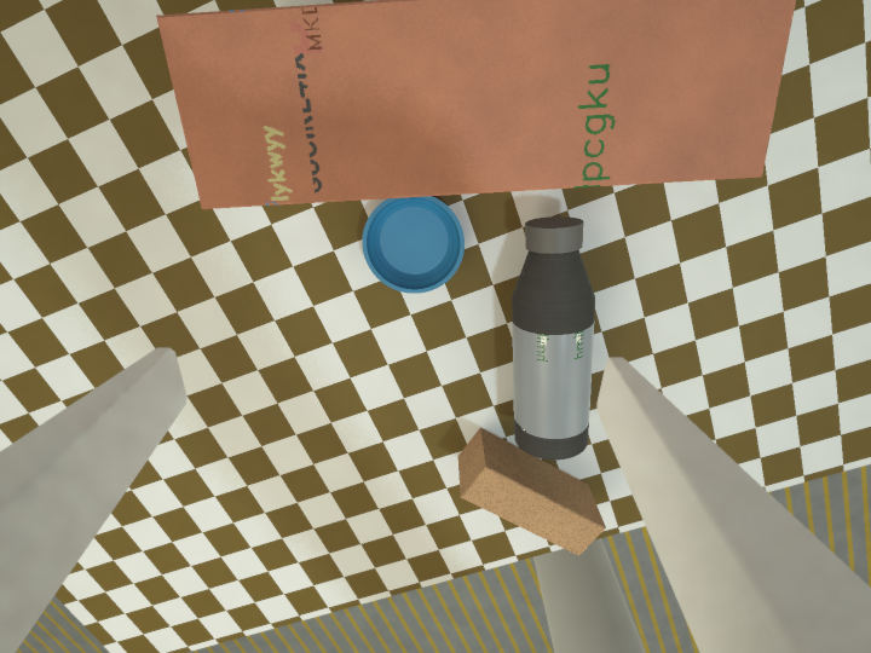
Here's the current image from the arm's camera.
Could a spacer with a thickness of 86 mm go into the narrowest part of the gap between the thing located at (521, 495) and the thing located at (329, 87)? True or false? True.
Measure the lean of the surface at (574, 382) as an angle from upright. 69 deg.
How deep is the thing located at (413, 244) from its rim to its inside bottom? 9 mm.
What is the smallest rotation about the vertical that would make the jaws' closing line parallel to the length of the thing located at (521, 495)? 30 deg.
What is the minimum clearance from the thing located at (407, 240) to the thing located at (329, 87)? 12 mm.
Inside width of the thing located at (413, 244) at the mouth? 53 mm.
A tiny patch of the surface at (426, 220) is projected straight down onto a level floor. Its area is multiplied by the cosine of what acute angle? 0 deg.
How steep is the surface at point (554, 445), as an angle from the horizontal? 6 deg.
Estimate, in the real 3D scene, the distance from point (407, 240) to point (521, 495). 171 mm.
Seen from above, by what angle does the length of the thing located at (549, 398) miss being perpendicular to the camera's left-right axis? 5 deg.
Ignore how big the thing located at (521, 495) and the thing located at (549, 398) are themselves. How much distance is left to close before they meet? 15 mm.
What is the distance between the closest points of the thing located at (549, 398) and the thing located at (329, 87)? 29 mm.
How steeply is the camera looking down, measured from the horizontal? 67 deg.
